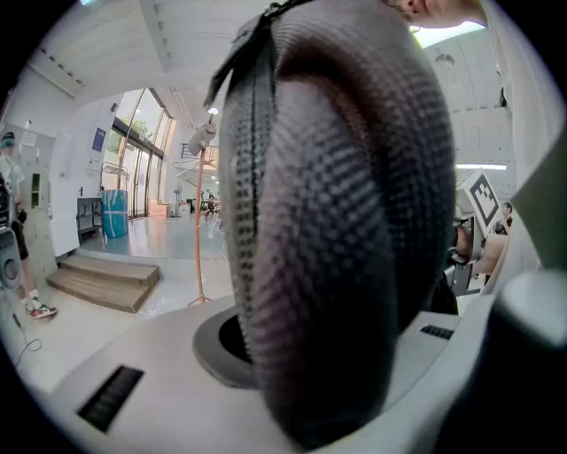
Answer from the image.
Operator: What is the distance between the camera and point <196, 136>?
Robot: About 71.1 centimeters.
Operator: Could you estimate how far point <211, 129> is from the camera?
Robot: Depth: 75.4 centimeters.
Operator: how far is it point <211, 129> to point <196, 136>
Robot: Around 12.4 centimeters, point to point.
